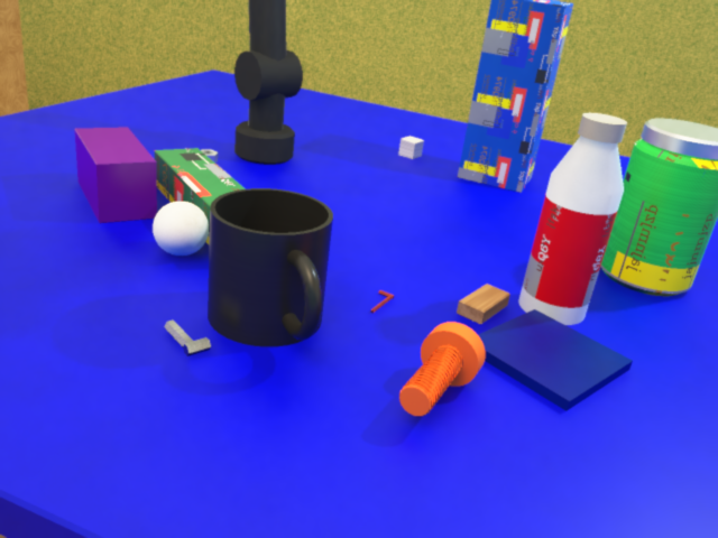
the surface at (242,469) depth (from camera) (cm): 34
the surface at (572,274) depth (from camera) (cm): 50
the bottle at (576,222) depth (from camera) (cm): 48
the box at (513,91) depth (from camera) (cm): 75
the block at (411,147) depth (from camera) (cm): 86
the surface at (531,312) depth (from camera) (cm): 51
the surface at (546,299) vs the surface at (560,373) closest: surface at (560,373)
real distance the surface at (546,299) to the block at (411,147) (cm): 39
